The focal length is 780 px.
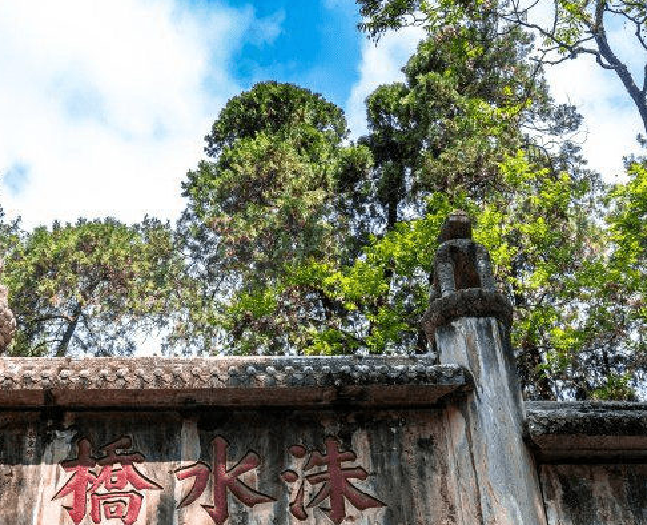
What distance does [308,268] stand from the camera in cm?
1199

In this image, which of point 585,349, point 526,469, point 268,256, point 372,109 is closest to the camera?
point 526,469

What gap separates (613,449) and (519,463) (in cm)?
54

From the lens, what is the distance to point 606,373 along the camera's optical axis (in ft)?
33.7

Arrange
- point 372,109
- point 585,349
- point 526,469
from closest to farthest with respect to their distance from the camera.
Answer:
1. point 526,469
2. point 585,349
3. point 372,109

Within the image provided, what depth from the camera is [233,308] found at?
1197cm

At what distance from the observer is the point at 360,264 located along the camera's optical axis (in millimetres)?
11868

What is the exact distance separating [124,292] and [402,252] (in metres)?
5.34

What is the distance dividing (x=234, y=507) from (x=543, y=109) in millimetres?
10117

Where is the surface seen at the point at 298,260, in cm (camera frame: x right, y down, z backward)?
(-39, -2, -1223)

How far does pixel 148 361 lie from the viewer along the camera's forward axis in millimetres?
4181

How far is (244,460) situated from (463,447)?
117cm

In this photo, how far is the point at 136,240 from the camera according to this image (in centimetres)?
1441

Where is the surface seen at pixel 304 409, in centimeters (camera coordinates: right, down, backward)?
(-11, 82, -429)

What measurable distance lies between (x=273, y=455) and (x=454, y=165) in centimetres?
923

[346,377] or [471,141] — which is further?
[471,141]

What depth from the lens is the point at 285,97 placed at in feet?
52.8

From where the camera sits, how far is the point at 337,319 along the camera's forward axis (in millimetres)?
12276

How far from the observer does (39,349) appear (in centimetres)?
1280

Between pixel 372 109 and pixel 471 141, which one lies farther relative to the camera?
pixel 372 109

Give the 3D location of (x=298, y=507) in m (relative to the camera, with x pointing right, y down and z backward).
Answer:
(-0.13, 1.28, -4.00)

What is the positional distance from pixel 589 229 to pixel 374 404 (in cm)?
866
